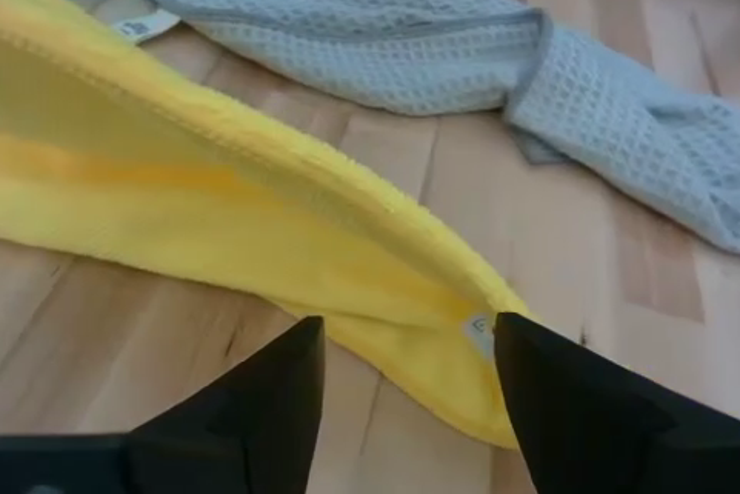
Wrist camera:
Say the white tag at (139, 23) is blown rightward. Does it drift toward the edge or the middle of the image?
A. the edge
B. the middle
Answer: B. the middle
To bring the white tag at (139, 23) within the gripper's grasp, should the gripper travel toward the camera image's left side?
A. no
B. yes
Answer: B. yes
